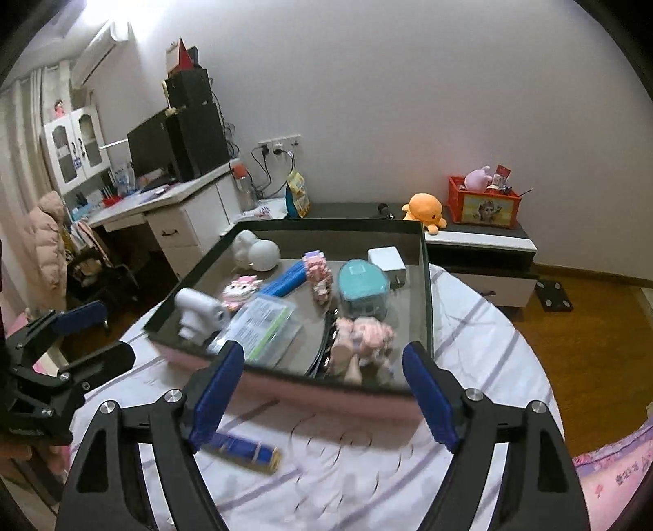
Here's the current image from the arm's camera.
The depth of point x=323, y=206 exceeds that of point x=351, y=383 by 1.160 m.
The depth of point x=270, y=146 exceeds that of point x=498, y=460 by 1.075 m.
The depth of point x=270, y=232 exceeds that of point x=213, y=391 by 0.302 m.
